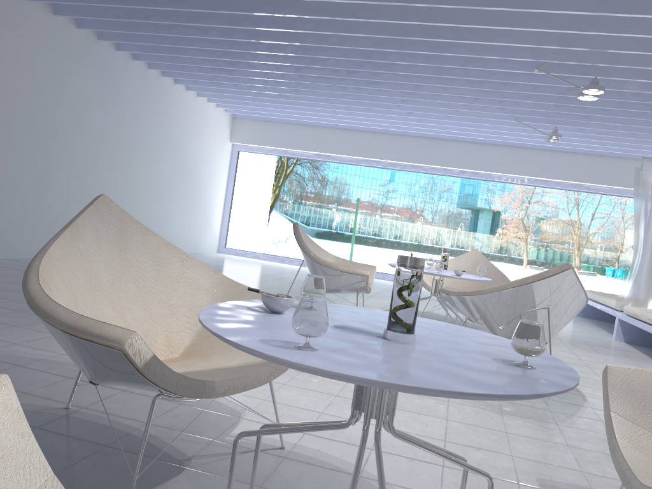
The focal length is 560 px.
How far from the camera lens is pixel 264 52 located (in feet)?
19.2

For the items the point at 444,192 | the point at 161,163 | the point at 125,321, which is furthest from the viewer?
the point at 444,192

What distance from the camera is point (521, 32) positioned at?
4.60 metres

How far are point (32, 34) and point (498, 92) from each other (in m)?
4.84

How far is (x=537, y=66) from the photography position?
16.5ft

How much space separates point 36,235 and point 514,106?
5484 millimetres

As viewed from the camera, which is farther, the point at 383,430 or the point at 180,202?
the point at 180,202

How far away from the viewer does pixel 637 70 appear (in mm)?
5038

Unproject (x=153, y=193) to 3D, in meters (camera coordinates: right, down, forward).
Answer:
(-2.42, -0.72, 7.92)

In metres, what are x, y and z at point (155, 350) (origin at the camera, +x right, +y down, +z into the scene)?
(-0.56, 0.35, 1.85)

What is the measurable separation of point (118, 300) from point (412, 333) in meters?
1.04

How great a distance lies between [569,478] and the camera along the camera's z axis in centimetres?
200

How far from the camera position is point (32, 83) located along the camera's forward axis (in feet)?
18.1

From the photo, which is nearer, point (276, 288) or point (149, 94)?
point (276, 288)

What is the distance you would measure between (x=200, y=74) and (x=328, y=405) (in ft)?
20.2

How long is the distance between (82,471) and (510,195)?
1016 centimetres

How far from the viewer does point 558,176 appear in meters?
8.82

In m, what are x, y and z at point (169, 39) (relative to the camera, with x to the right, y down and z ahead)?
(-1.70, -2.22, 6.11)

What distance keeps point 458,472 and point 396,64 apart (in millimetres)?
4789

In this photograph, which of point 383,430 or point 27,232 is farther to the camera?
point 27,232

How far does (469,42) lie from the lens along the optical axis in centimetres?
472

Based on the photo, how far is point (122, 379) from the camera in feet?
4.63

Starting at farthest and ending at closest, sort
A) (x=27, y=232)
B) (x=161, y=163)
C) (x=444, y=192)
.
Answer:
(x=444, y=192)
(x=161, y=163)
(x=27, y=232)
